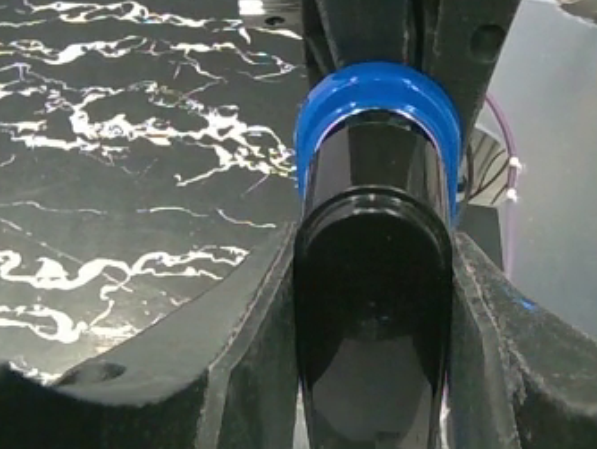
* **distance the surface at (553, 331) to the surface at (576, 42):** 0.742 m
* **the surface at (472, 367) z-depth:** 0.075 m
* **sensor-to-surface at (50, 90) distance:** 0.620 m
* **the surface at (576, 42) camera depth:** 0.741 m
* **point-to-point distance the surface at (50, 90)–the surface at (472, 367):** 0.606 m
* **depth margin the surface at (84, 154) over the surface at (372, 4):** 0.448 m
* **the surface at (553, 331) depth (from camera):** 0.087 m
